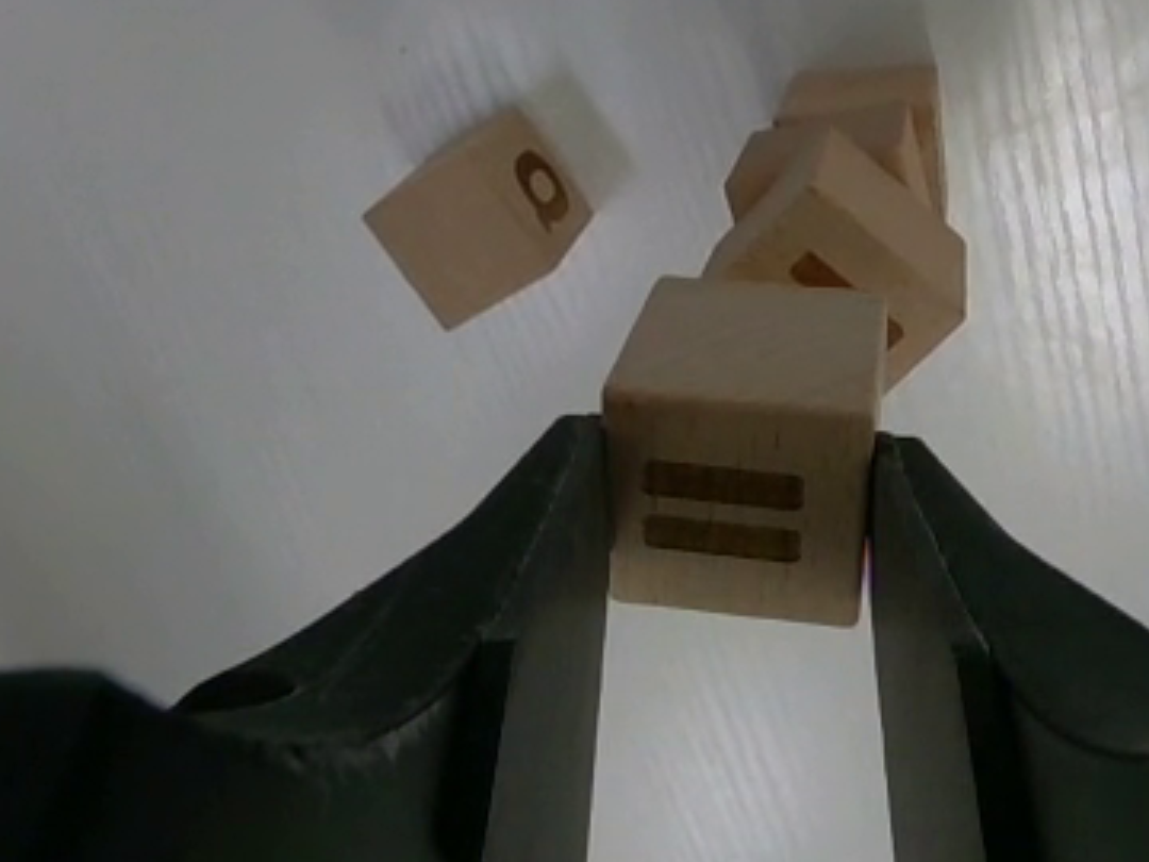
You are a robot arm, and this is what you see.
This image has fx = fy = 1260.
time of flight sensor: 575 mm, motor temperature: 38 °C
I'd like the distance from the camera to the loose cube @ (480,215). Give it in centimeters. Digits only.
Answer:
24.8
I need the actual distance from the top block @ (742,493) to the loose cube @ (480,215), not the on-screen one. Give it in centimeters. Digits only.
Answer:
12.5
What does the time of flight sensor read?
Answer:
575 mm
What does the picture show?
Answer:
Dark gripper fingers hold a wooden block with two dark bars on it, above a pale surface where more wooden blocks lie.
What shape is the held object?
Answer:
It is a cube.
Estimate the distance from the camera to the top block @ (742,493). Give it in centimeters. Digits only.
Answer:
14.0
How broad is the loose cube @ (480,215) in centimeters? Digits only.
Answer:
4.0
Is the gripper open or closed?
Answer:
It is partly open, closed around a block between its fingers.
